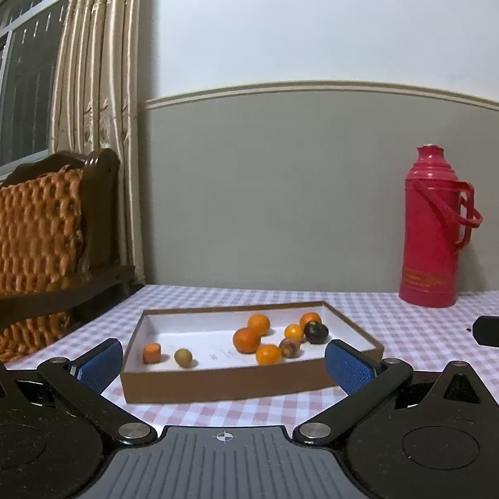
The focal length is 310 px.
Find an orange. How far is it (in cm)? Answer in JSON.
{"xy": [246, 340], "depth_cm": 44.2}
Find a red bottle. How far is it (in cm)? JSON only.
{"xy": [436, 195], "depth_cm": 52.1}
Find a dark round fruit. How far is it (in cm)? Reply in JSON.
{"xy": [315, 331], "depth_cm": 46.8}
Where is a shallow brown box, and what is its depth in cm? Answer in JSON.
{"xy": [221, 374], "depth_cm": 32.7}
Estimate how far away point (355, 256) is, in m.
0.761
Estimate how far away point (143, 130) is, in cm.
85.2
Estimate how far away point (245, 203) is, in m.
0.815
